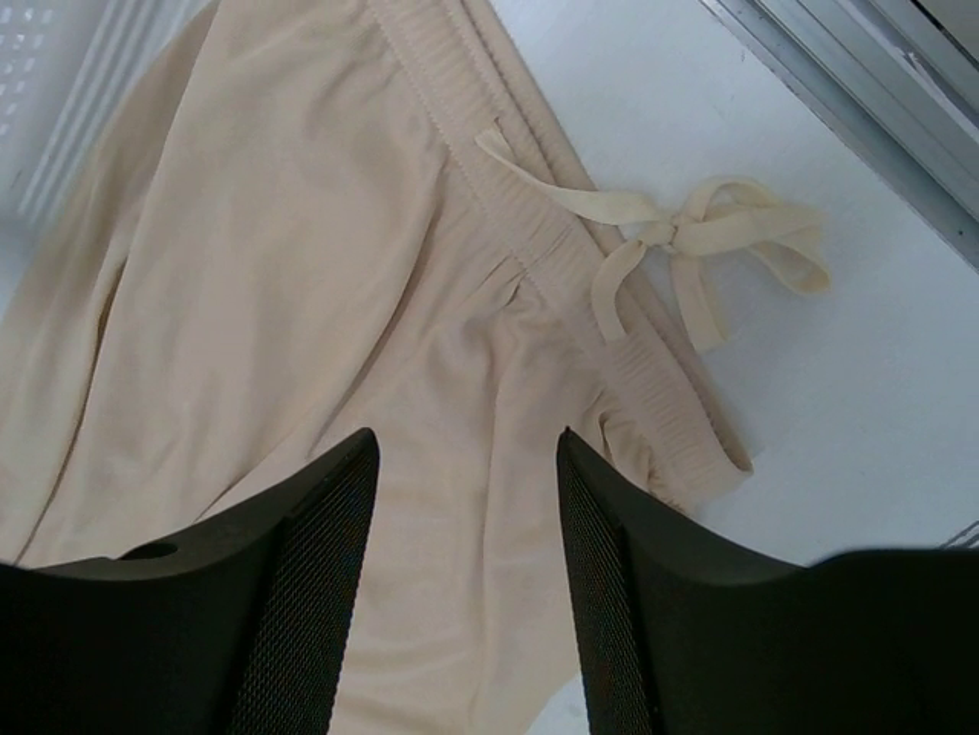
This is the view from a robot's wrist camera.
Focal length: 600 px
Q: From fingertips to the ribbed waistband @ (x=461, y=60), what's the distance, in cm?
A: Approximately 17.5cm.
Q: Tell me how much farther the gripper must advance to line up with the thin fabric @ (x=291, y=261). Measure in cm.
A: The thin fabric @ (x=291, y=261): 13.7cm.
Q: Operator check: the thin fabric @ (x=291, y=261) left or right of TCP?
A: Should be left.
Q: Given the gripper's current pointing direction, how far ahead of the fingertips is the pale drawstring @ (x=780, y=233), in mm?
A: 129mm forward.
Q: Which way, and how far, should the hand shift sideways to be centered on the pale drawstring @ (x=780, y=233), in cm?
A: 13.1cm to the right, approximately.
